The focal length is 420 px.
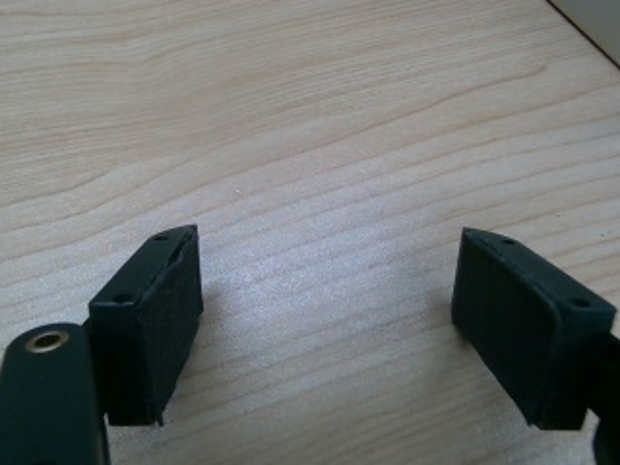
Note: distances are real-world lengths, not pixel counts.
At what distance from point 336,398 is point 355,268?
3.4 centimetres

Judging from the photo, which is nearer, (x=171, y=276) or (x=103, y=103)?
(x=171, y=276)

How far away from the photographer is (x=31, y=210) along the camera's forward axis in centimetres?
11.8

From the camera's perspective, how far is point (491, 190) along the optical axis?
12.9cm

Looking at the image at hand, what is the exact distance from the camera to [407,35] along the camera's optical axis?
16.4 cm

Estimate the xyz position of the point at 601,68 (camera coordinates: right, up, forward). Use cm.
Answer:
(10.6, 6.0, 15.9)

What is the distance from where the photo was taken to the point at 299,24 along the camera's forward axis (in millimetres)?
165

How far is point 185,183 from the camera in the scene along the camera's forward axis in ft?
0.41

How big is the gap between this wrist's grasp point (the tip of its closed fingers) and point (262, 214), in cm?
2.3

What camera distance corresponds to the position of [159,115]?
13.8cm

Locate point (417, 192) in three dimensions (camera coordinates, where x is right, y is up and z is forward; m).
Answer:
(0.032, 0.012, 0.128)

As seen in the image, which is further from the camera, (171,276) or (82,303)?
(82,303)

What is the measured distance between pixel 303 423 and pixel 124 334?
5.1cm

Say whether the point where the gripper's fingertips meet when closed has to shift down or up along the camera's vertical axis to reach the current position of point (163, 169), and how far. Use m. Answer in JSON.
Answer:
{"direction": "up", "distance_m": 0.027}

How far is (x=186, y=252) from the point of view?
0.265 ft

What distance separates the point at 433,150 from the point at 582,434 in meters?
0.08

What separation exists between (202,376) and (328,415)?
3.1cm

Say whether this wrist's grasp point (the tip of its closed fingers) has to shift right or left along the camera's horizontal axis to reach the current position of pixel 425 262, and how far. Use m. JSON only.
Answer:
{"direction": "right", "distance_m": 0.028}

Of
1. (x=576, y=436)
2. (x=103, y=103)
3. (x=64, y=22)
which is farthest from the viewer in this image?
(x=64, y=22)

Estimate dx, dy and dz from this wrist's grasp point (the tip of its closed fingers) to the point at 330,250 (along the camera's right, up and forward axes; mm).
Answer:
(2, 3, 3)

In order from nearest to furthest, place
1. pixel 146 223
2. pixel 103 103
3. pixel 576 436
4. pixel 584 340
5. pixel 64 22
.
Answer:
pixel 584 340 < pixel 576 436 < pixel 146 223 < pixel 103 103 < pixel 64 22

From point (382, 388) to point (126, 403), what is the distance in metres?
0.06

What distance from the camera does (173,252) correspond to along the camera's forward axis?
7.6 centimetres

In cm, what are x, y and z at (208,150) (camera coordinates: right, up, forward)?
(-3.2, 2.6, 13.2)

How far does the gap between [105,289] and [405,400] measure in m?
0.07

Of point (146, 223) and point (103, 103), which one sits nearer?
point (146, 223)

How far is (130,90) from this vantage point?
0.469 feet
